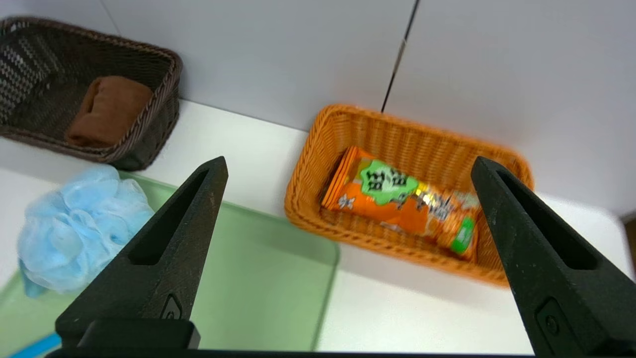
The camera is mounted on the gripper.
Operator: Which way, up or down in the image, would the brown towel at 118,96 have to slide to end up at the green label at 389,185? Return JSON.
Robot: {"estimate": "down"}
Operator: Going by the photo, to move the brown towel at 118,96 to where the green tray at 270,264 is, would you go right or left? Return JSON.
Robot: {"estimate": "right"}
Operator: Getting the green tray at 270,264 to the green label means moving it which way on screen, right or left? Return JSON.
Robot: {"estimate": "right"}
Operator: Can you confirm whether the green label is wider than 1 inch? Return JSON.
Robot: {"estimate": true}
